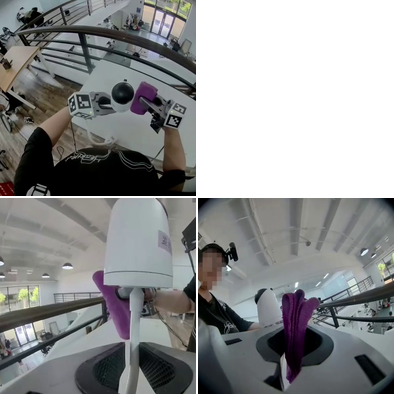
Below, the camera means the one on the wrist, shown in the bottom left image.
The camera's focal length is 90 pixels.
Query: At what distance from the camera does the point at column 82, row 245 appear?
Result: 519.3 centimeters.
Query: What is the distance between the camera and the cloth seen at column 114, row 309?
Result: 17.0 centimeters.
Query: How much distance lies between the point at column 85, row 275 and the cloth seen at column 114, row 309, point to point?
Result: 603.6 centimeters.
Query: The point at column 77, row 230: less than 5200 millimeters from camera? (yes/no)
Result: Yes.
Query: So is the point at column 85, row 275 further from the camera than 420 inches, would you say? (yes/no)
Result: No.
